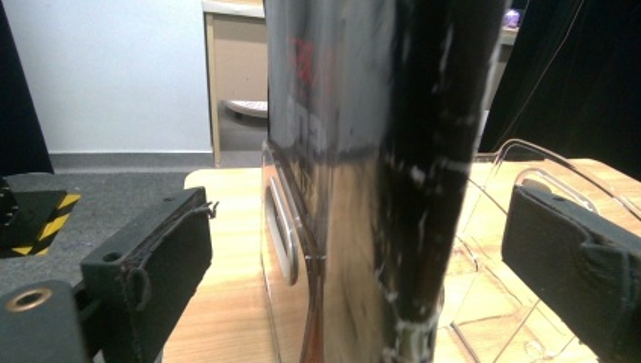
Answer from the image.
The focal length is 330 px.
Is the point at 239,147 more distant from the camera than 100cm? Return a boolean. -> True
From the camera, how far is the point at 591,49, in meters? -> About 1.34m
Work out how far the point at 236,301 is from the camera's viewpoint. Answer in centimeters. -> About 29cm
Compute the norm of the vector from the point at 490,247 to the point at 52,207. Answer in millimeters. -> About 1445mm
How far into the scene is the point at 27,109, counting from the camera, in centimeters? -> About 108cm
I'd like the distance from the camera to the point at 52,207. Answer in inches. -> About 47in
